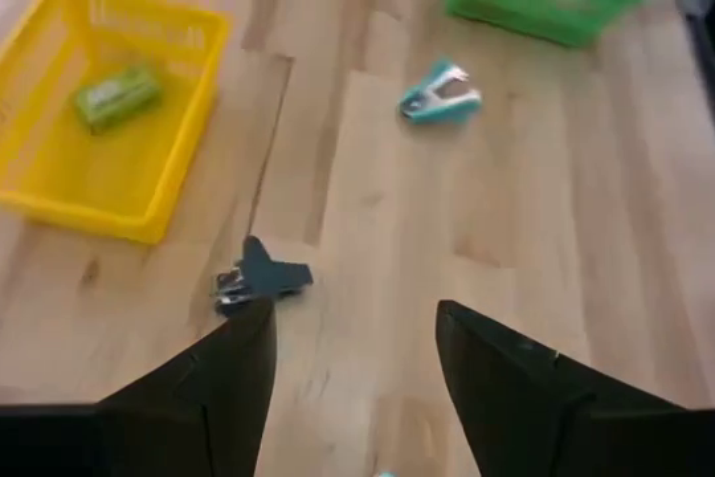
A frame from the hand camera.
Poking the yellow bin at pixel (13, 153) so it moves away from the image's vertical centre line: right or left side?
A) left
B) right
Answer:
B) right
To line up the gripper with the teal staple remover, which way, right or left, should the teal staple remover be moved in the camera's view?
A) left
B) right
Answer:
A) left
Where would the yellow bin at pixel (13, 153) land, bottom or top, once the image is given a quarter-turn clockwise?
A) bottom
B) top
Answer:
B) top
